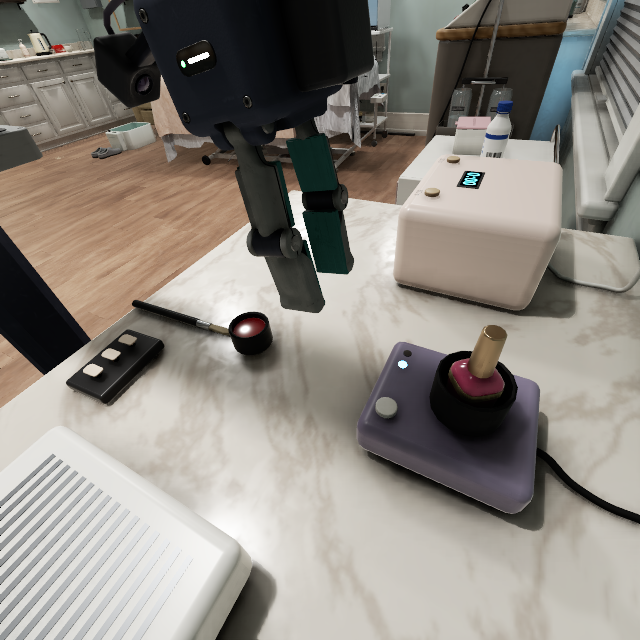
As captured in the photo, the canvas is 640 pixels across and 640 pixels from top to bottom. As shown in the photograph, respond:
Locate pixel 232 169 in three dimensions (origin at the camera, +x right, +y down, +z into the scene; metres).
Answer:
(-0.846, -1.455, 3.193)

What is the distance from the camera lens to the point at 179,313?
1.428ft

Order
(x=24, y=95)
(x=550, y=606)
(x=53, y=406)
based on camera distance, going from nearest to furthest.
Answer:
(x=550, y=606)
(x=53, y=406)
(x=24, y=95)

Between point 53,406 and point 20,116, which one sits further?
point 20,116

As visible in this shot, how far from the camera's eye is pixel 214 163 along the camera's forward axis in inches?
132.58

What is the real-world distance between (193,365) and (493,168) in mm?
464

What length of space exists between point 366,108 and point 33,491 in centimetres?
426.5

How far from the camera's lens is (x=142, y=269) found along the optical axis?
6.529 ft

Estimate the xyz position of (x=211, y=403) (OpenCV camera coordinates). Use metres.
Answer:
(-0.112, 0.086, 0.342)

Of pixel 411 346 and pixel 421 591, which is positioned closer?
pixel 421 591

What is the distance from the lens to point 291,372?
363 millimetres

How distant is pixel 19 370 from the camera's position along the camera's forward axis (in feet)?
4.777

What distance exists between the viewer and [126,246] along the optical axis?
221.6cm

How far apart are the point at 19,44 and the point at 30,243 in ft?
12.334

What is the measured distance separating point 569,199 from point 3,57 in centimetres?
590.7

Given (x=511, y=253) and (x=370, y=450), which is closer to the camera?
(x=370, y=450)

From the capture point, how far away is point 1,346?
1580 millimetres

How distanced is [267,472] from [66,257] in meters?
2.540

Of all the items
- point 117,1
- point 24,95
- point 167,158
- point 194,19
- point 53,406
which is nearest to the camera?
point 194,19

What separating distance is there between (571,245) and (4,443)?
75.2cm

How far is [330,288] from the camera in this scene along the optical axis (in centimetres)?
46.8

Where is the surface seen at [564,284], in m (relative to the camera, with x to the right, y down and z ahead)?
(0.323, -0.047, 0.437)

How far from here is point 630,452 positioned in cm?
27.6
